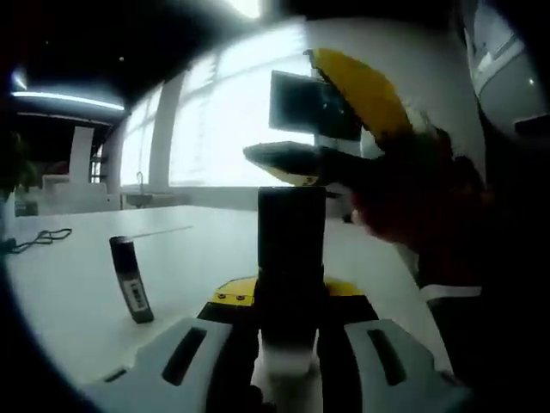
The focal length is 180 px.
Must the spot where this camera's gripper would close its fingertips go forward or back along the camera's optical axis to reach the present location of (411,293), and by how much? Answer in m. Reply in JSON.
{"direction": "forward", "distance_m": 0.034}

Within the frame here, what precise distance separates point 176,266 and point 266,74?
1781 mm

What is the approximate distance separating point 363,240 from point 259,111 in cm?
142.5

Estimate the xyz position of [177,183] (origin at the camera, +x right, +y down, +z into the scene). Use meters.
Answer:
(-1.223, -0.195, 1.893)

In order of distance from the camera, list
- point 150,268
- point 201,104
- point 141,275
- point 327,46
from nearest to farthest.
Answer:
point 141,275, point 150,268, point 327,46, point 201,104

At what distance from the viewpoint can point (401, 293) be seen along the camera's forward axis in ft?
0.543

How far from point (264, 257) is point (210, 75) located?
2.450 meters

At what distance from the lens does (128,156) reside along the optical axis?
2.590m

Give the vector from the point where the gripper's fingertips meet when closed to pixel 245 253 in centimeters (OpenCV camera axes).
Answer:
(-7.0, 5.5, 22.4)

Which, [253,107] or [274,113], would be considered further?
[253,107]

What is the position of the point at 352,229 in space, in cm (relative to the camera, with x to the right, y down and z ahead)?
(23.7, 9.6, 57.2)

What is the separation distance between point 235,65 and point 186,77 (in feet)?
3.207

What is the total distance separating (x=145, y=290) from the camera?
0.161m

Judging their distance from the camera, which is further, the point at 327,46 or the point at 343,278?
the point at 327,46

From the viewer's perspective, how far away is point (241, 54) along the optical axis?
1.578 meters

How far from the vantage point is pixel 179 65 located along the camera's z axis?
2056 millimetres

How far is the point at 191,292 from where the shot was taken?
0.184 metres

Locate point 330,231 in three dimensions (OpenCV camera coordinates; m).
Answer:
(0.151, 0.097, 0.546)

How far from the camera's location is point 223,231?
0.511 metres

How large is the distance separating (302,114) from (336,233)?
69.9 cm

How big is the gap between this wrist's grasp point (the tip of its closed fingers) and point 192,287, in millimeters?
145

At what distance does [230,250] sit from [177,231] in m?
0.223

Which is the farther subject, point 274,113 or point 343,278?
point 274,113

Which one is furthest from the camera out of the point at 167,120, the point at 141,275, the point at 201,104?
the point at 167,120

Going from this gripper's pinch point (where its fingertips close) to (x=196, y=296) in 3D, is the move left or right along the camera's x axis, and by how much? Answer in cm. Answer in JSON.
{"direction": "left", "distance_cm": 9.7}

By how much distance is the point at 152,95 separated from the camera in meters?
2.321

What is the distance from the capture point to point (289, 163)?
11.9 cm
